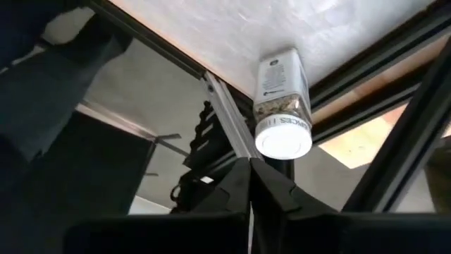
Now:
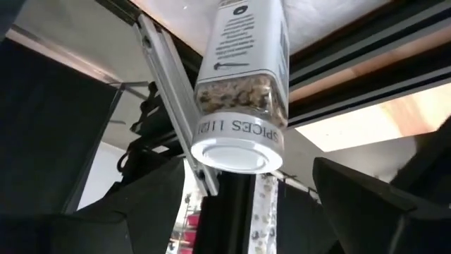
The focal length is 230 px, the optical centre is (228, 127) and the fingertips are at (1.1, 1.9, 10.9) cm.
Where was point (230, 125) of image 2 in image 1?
[279, 120]
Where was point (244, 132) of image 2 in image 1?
[287, 123]
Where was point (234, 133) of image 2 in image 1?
[282, 124]
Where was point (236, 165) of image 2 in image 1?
[282, 151]
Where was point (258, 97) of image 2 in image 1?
[293, 106]
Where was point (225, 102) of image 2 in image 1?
[273, 111]
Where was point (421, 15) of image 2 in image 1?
[397, 47]
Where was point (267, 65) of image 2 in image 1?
[295, 89]
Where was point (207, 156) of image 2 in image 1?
[264, 146]
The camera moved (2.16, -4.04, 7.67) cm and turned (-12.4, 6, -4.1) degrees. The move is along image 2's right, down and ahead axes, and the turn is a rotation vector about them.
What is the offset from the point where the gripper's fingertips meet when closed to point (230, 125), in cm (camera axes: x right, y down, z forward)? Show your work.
In image 1: (279, 120)
Lens distortion: small
Without the rotation = (279, 120) rotated by (12.4, -6, 4.1) degrees = (257, 73)
Shift in y = 73 − 125 = -52 px
Pixels from centre = 73 − 127 = -54 px
Depth = (focal length × move down − pixels from centre × move ahead) ÷ shift = (230 × (-4.04) − (-54) × 7.67) ÷ (-52) = (-929.2 − (-414.18)) ÷ (-52) = -515.02 ÷ (-52) = 9.9 cm
Right of the camera = (x − centre x) × depth ÷ focal length = (230 − 228) × 9.9 ÷ 230 = 0.1 cm
Down from the camera = (y − centre y) × depth ÷ focal length = (125 − 127) × 9.9 ÷ 230 = -0.1 cm
Offset = (right, down, depth) − fingertips = (0.1, -0.1, 9.9) − (1.1, 1.9, 10.9) = (-1.0, -2.0, -1.0) cm
Between the fingers? no
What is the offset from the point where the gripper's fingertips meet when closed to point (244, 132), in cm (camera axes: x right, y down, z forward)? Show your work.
In image 1: (287, 123)
Lens distortion: small
Without the rotation = (287, 123) rotated by (12.4, -6, 4.1) degrees = (265, 76)
Shift in y = 76 − 132 = -56 px
Pixels from centre = 76 − 127 = -51 px
Depth = (focal length × move down − pixels from centre × move ahead) ÷ shift = (230 × (-4.04) − (-51) × 7.67) ÷ (-56) = (-929.2 − (-391.17)) ÷ (-56) = -538.03 ÷ (-56) = 9.6 cm
Right of the camera = (x − centre x) × depth ÷ focal length = (244 − 228) × 9.6 ÷ 230 = 0.7 cm
Down from the camera = (y − centre y) × depth ÷ focal length = (132 − 127) × 9.6 ÷ 230 = 0.2 cm
Offset = (right, down, depth) − fingertips = (0.7, 0.2, 9.6) − (1.1, 1.9, 10.9) = (-0.4, -1.7, -1.3) cm
Between the fingers? no
